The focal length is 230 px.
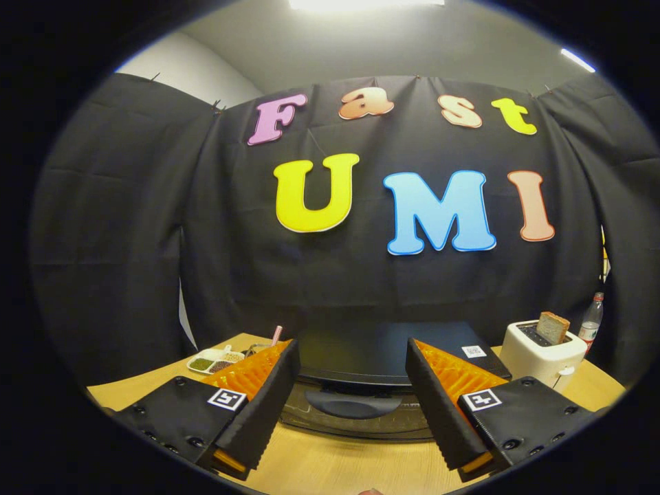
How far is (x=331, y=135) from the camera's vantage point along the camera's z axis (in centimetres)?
76.0

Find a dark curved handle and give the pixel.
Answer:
(353, 401)

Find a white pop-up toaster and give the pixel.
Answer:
[542,357]

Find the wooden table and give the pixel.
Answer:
[339,467]

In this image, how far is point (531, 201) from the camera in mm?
528

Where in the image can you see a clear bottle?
(591, 320)

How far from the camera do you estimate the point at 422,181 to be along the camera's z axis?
64.4 cm

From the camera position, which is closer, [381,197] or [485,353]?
[485,353]

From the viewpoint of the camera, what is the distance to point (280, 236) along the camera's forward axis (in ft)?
2.439

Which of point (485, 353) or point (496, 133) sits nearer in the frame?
point (485, 353)

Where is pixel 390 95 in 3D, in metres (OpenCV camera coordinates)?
(0.227, -0.749, 0.720)

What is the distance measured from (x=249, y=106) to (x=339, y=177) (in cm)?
80.2

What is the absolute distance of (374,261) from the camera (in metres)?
0.657

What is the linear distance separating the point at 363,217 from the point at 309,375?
21.59 inches

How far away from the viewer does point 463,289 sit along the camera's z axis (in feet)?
1.900

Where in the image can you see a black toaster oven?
[387,357]

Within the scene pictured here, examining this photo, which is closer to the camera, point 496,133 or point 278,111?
point 496,133

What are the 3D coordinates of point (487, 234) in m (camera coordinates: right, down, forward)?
(0.479, -0.053, 0.572)

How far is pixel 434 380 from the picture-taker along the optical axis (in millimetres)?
79

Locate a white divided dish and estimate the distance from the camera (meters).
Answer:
[213,355], 0.501 meters

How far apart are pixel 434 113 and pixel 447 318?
857 mm

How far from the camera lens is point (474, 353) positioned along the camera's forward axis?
229 mm

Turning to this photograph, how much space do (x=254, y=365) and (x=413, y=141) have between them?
0.822m
